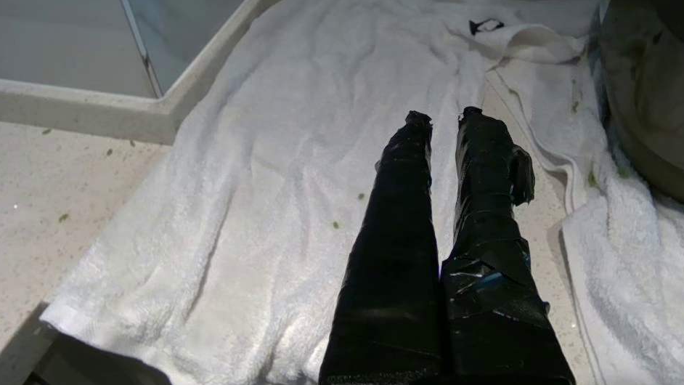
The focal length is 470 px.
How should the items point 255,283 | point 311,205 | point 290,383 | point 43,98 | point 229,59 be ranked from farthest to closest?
point 229,59, point 43,98, point 311,205, point 255,283, point 290,383

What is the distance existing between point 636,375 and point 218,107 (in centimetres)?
43.4

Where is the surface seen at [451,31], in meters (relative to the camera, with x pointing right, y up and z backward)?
(0.140, 0.208, -0.601)

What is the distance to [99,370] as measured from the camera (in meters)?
0.377

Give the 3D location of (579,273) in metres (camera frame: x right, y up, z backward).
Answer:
(0.182, -0.062, -0.356)

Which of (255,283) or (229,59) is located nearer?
(255,283)

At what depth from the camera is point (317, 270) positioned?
37.9cm

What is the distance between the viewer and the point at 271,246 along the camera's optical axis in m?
0.397

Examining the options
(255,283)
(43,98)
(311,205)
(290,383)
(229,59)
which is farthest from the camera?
(229,59)

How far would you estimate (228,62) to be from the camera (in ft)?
1.819

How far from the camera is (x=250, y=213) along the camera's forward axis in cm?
42.1

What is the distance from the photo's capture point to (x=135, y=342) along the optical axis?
352 mm

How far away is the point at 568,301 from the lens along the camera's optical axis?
1.152ft

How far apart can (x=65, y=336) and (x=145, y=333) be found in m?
0.081

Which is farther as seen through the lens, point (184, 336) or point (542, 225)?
point (542, 225)

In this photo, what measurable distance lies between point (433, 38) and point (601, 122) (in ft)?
0.794

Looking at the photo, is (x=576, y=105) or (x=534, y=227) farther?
(x=576, y=105)

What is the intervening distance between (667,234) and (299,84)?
1.294 ft

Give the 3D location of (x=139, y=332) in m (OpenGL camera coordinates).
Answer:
(-0.143, -0.099, -0.353)

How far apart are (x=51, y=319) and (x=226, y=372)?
0.139 m

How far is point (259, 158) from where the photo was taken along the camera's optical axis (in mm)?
465

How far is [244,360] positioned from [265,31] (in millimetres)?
426

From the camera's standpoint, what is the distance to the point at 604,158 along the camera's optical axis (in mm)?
424
